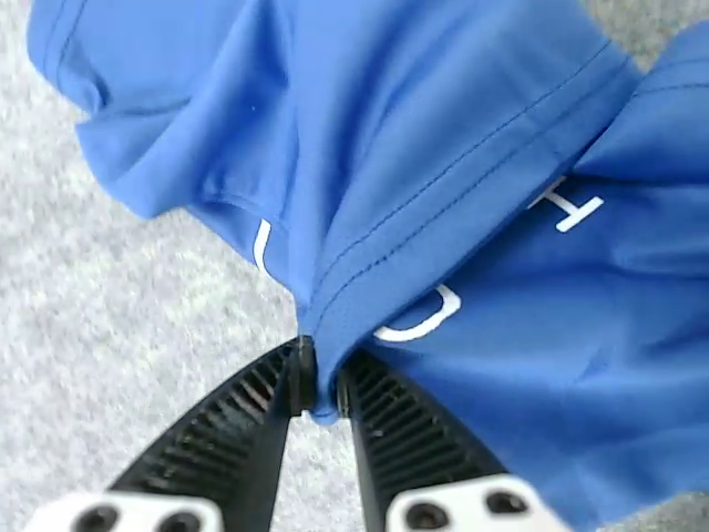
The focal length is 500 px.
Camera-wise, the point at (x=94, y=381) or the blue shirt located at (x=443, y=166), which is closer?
the blue shirt located at (x=443, y=166)
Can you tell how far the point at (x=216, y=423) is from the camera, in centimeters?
9.6cm
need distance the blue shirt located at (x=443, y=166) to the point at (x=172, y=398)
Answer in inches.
5.9in
